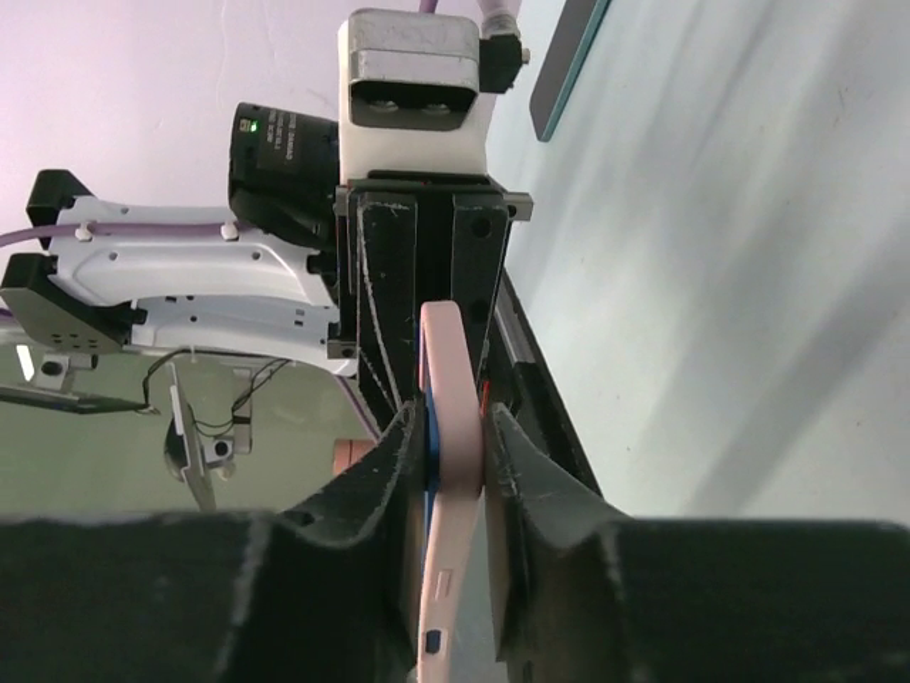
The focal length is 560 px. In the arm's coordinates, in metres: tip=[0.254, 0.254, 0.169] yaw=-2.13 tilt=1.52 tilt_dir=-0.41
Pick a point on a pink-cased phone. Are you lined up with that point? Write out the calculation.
Pink-cased phone: at (447, 376)
Spot straight below the gripper: (890, 458)
Error right in the picture ≈ 0.009 m, after correcting for the viewing angle (in raw pixels, the point is left of the landing spot)
Error up in the picture ≈ 0.004 m
Picture right, in the arm's axes = (cos(yaw), sin(yaw)) = (cos(-2.13), sin(-2.13)) = (-0.531, -0.848)
Picture up, in the arm's axes = (-sin(yaw), cos(yaw)) = (0.848, -0.531)
Move = error right × picture right + error up × picture up = 0.009 × (-0.531, -0.848) + 0.004 × (0.848, -0.531) = (-0.001, -0.010) m
Goal = tip + move = (0.254, 0.254) + (-0.001, -0.010) = (0.253, 0.244) m
Distance to move = √((-0.001)² + (-0.010)²) = 0.010 m
Lined up (within 0.02 m)? 0.010 < 0.02, so yes
